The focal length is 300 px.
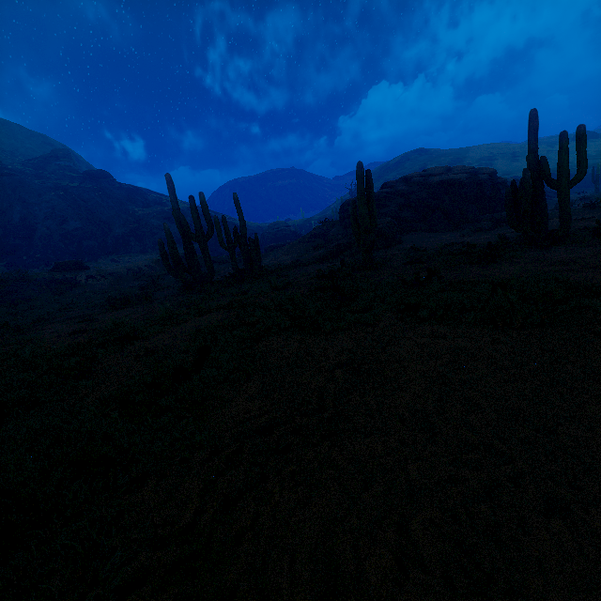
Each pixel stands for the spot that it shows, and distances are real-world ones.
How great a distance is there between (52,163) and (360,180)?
66.4 metres

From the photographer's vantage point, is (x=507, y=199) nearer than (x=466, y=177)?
Yes

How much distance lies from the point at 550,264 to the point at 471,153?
80.7 meters

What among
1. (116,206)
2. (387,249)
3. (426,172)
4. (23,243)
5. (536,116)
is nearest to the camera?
(536,116)

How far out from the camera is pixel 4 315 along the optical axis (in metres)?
15.8

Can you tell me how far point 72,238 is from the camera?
122 ft

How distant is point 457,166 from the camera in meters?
24.8

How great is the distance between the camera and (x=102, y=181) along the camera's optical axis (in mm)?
50875

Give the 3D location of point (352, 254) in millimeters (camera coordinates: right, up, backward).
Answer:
(2752, 2405, -15867)

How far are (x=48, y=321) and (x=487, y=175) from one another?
27.6 m

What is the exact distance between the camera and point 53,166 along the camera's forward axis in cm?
5256

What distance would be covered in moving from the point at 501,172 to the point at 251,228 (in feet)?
169

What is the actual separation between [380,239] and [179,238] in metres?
34.4

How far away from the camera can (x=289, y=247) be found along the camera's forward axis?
2600cm

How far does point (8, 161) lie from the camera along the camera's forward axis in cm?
5056

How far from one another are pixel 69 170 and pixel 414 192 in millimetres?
60932

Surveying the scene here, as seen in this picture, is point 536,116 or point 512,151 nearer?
point 536,116

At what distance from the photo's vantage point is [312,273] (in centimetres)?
1196

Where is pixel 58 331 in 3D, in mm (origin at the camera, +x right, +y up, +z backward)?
(-7248, -915, -9008)

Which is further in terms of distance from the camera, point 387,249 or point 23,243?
point 23,243

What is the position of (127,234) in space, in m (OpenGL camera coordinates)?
(-23.40, 8.94, -40.59)

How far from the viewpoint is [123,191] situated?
50250 millimetres

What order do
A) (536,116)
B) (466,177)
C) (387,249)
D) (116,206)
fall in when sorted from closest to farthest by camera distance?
1. (536,116)
2. (387,249)
3. (466,177)
4. (116,206)
